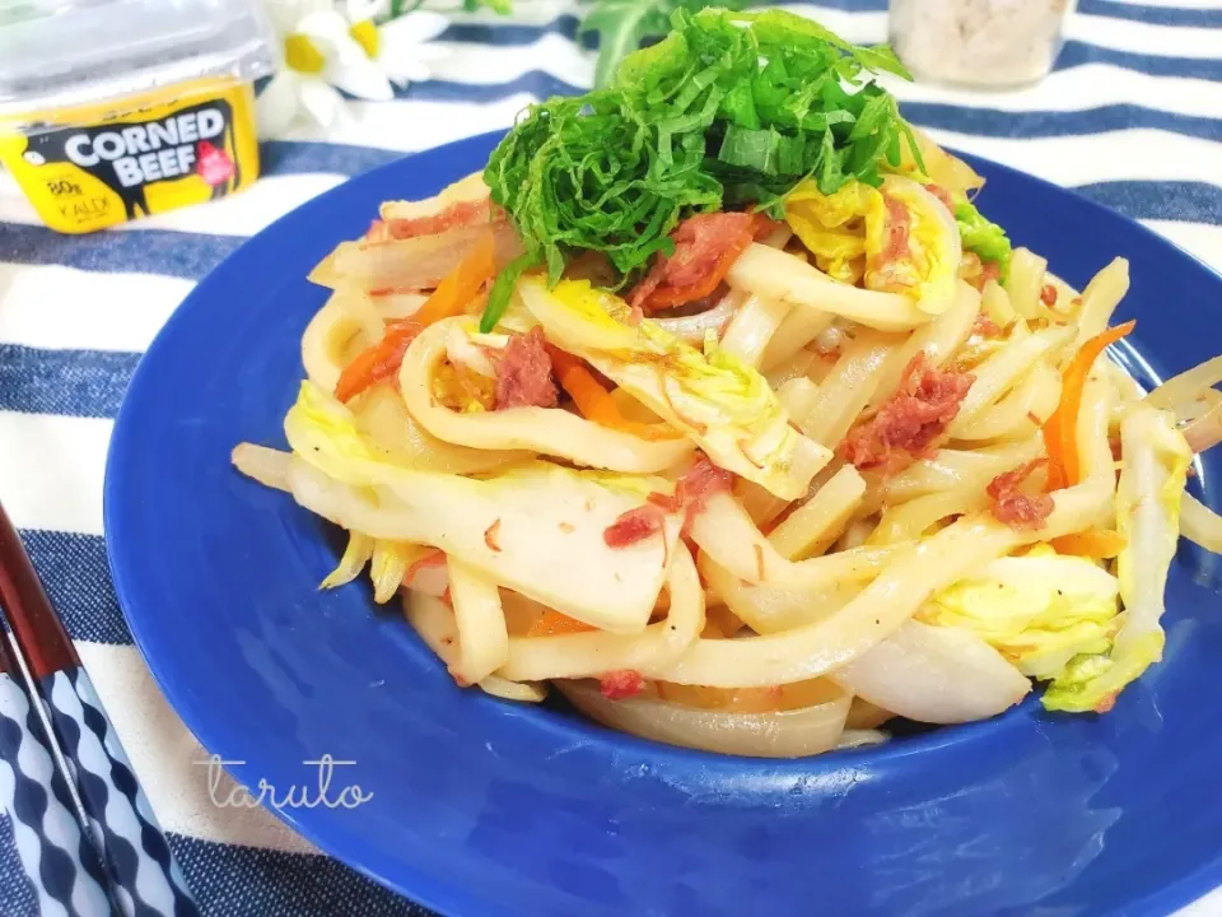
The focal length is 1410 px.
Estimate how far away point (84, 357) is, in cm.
37.4
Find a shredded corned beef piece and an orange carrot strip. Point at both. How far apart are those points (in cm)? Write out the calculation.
Shredded corned beef piece: pixel (908, 417), depth: about 27.0 cm
Orange carrot strip: pixel (415, 324), depth: about 30.2 cm
Offset across the image: about 10.1 cm
Depth offset = 30.2 - 27.0 = 3.2 cm
Distance = sqrt(offset across the image^2 + depth offset^2) = sqrt(10.1^2 + 3.2^2) = 10.6 cm
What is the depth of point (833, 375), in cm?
28.4
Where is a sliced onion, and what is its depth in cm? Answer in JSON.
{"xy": [717, 725], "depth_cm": 26.2}
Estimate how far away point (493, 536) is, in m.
0.262
